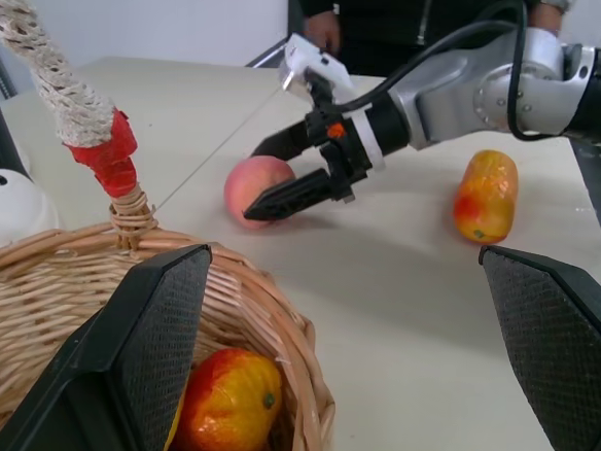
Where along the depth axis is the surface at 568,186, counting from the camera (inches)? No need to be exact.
15in

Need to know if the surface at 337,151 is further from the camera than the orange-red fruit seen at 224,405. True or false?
true

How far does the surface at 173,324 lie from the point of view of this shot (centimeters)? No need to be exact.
8cm

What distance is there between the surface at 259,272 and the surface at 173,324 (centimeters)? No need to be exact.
10cm

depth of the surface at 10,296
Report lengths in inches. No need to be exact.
8in

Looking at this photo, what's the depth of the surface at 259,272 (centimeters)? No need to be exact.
18cm

